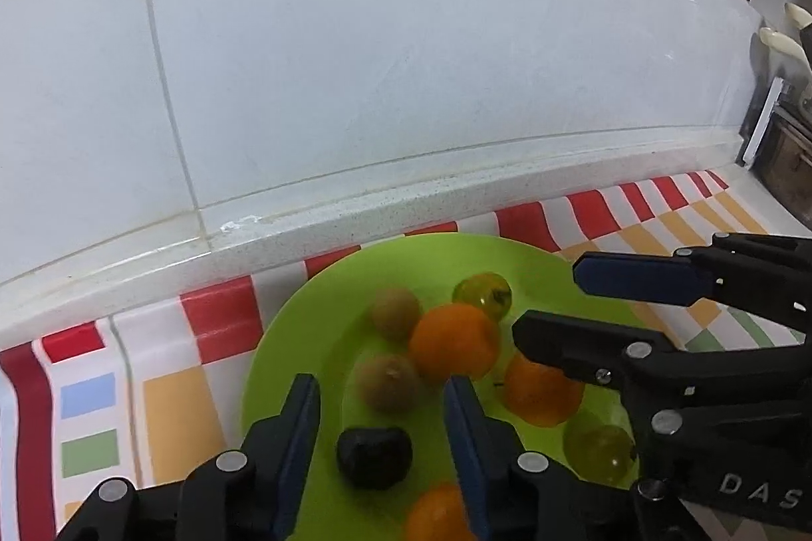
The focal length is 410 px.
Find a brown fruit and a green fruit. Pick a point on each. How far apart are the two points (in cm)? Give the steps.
Brown fruit: at (388, 381), depth ≈ 17.8 cm
Green fruit: at (487, 291), depth ≈ 20.7 cm
Offset across the image ≈ 6.5 cm
Depth offset = 20.7 - 17.8 = 2.9 cm
Distance = √(offset across the image² + depth offset²) = √(6.5² + 2.9²) = 7.1 cm
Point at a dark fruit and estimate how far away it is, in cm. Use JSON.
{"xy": [373, 459], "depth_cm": 14.6}
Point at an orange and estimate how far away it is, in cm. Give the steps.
Position in the image: (454, 339)
Edges: (409, 348), (499, 336)
Size in the image = √((499 - 409)² + (348 - 336)²) = 91 px
True size ≈ 4.2 cm
Depth = focal length × true size / size in the image = 410 × 4.2 / 91 = 18.9 cm
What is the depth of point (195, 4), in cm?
12.8
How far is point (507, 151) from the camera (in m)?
0.262
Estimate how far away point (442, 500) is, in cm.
13.1
